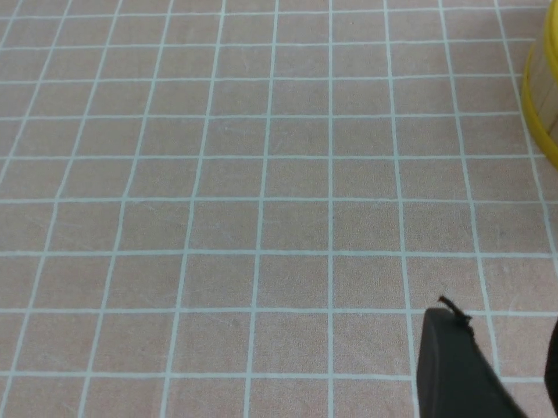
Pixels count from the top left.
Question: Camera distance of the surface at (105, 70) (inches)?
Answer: 17.6in

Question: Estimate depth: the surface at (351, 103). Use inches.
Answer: 16.1in

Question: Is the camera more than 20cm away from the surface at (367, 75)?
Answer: yes

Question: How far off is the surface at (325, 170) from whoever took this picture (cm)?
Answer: 37.7cm

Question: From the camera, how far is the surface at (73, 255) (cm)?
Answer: 35.8cm

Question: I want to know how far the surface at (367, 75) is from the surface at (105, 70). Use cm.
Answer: 21.7cm

